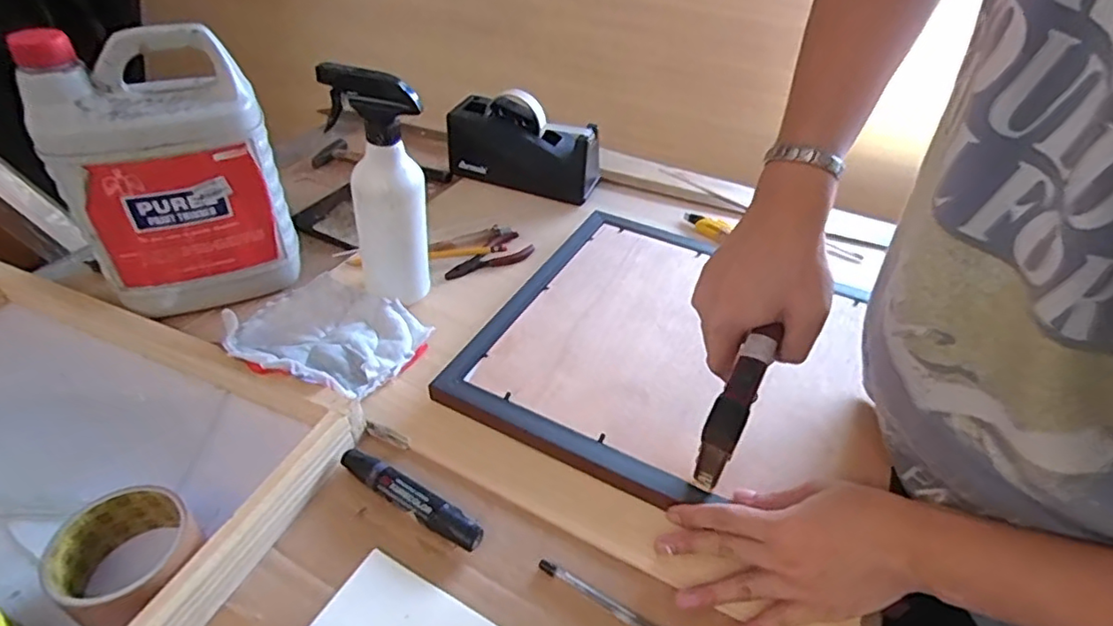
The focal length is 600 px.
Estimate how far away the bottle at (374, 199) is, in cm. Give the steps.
Edges: (361, 67), (406, 306)
Physical size parallel to the image plane ≈ 23.5 cm
Size in pixels = √((406 − 361)² + (306 − 67)²) = 243 px
Depth = focal length × physical size / size in pixels = 600 × 23.5 / 243 = 58.0 cm
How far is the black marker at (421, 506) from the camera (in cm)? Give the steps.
Edges: (343, 454), (480, 542)
Physical size parallel to the image plane ≈ 12.7 cm
Size in pixels = √((480 − 343)² + (542 − 454)²) = 163 px
Depth = focal length × physical size / size in pixels = 600 × 12.7 / 163 = 46.7 cm
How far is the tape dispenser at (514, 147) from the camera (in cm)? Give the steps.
Edges: (445, 122), (599, 160)
Physical size parallel to the image plane ≈ 21.5 cm
Size in pixels = √((599 − 445)² + (160 − 122)²) = 159 px
Depth = focal length × physical size / size in pixels = 600 × 21.5 / 159 = 81.1 cm
